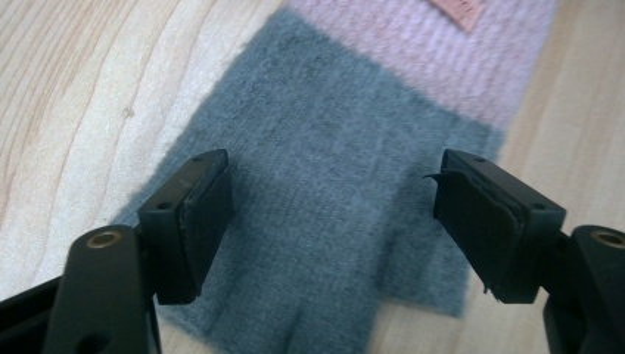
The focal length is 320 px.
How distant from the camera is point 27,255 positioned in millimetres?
112

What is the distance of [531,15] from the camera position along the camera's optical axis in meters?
0.139

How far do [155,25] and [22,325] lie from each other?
0.114 m

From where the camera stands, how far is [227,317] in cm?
10.1

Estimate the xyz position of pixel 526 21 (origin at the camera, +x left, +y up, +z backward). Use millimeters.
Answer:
(-93, 68, -138)

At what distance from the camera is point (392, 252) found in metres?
0.108

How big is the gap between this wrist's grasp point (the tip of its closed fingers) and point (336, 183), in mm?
8

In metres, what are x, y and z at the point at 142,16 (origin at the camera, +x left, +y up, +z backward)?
(0.069, 0.065, -0.128)

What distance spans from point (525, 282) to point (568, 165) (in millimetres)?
91

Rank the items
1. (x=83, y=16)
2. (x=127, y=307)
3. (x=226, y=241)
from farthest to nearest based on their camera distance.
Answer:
(x=83, y=16) > (x=226, y=241) > (x=127, y=307)

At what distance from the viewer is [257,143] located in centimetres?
10.9

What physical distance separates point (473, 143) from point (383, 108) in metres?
0.037

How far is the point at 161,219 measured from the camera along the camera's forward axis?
65 millimetres

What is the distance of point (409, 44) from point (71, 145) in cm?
13.4

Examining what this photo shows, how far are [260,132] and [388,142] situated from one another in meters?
0.046

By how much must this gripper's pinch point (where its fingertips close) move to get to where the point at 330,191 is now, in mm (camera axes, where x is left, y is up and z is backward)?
(-1, -9, 0)

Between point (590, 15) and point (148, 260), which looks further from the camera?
point (590, 15)

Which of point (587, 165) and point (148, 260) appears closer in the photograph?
point (148, 260)

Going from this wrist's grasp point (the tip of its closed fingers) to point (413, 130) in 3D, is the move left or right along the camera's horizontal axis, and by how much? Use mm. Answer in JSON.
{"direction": "right", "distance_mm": 32}

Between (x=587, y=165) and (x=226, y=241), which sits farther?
(x=587, y=165)

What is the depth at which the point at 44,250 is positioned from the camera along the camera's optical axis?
0.113 metres

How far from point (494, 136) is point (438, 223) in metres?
0.046

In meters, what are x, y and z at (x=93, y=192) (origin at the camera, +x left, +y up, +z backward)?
(0.081, -0.006, -0.117)

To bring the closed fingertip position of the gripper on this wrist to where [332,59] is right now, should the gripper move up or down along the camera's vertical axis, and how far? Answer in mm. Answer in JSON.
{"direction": "up", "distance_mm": 39}

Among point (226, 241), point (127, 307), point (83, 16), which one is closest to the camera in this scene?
point (127, 307)

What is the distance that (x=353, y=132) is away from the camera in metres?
0.113

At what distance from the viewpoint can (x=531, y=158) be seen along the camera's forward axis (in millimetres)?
132
